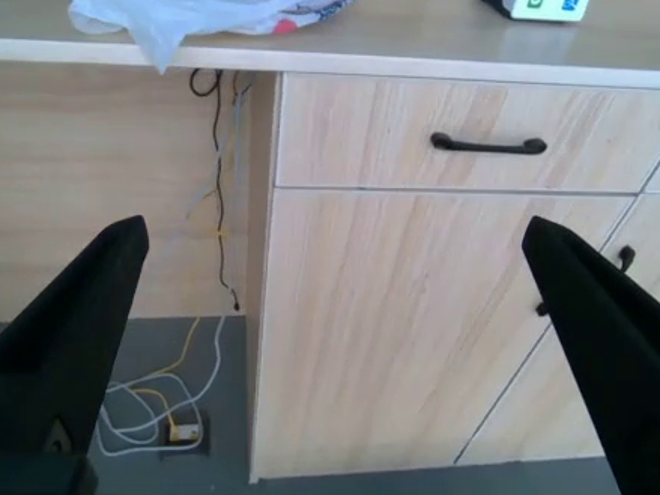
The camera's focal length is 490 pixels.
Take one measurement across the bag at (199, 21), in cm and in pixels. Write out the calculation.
Real size ≈ 20.7 cm
Opposite edges: (72, 21), (316, 21)
Apparent size = 316 − 72 = 244 px
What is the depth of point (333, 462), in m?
1.01
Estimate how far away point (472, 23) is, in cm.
53.9
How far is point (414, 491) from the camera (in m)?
1.07
